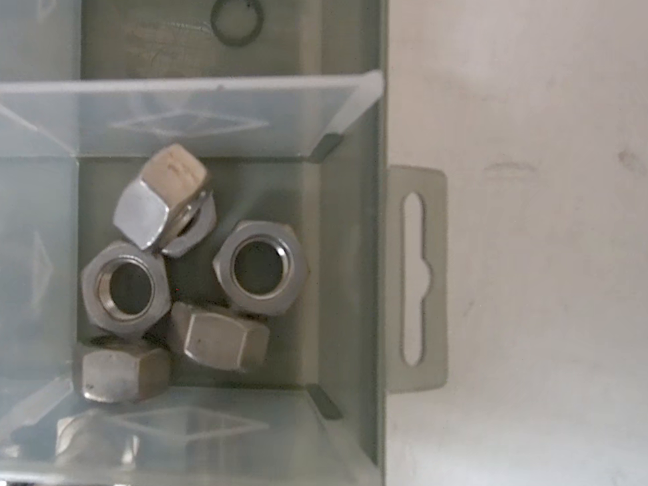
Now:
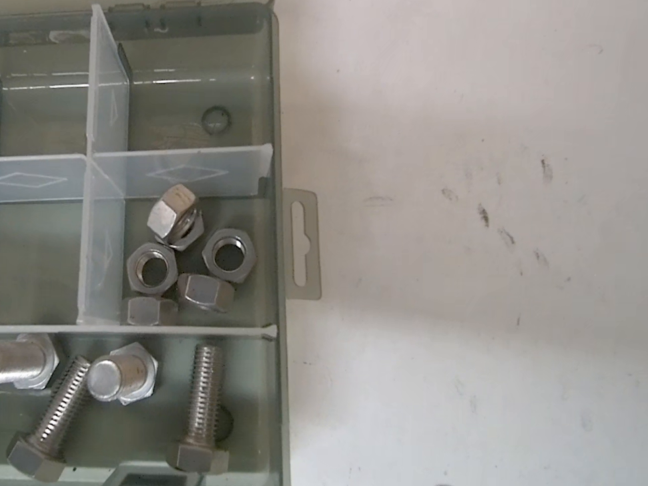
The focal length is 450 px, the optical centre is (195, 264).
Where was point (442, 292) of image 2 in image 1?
[605, 327]
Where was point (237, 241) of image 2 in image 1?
[274, 243]
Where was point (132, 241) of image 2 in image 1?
[91, 239]
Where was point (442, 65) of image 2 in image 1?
out of view
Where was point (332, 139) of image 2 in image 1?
[437, 56]
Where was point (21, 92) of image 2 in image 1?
out of view
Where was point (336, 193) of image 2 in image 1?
[439, 154]
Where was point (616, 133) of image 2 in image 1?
out of view
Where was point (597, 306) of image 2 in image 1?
out of view
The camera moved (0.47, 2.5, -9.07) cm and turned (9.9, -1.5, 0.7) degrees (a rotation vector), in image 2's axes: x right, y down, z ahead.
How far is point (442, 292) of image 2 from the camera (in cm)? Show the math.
Match in image 1: (605, 327)
Lens distortion: small
Without the rotation = (605, 327) rotated by (-9.9, 1.5, -0.7) degrees = (646, 406)
Shift in x = 646 − 442 = 204 px
Pixels from centre = 646 − 195 = 451 px
Depth = (focal length × move right − pixels from centre × move ahead) ÷ shift = (450 × 0.47 − 451 × (-9.07)) ÷ 204 = (211.5 − (-4090.57)) ÷ 204 = 4302.07 ÷ 204 = 21.1 cm
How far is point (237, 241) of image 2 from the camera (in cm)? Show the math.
Match in image 1: (274, 243)
Lens distortion: small
Without the rotation = (274, 243) rotated by (-9.9, 1.5, -0.7) degrees = (287, 320)
Shift in y = 320 − 241 = 79 px
Pixels from centre = 320 − 264 = 56 px
Depth = (focal length × move down − pixels from centre × move ahead) ÷ shift = (450 × 2.5 − 56 × (-9.07)) ÷ 79 = (1125 − (-507.92)) ÷ 79 = 1632.92 ÷ 79 = 20.7 cm
